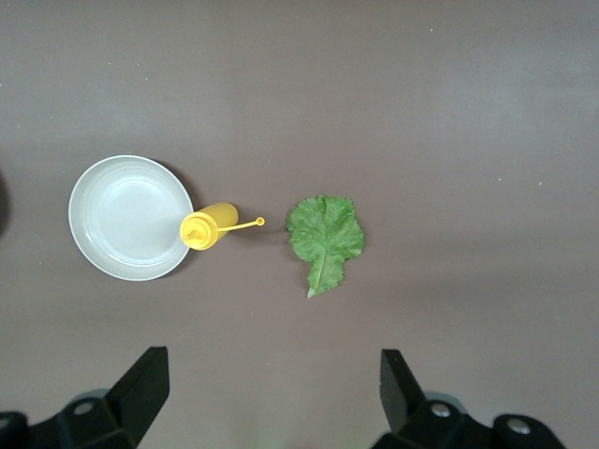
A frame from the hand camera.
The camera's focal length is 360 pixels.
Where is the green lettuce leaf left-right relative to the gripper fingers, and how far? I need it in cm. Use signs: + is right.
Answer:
5.6
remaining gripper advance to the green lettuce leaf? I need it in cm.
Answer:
41.0
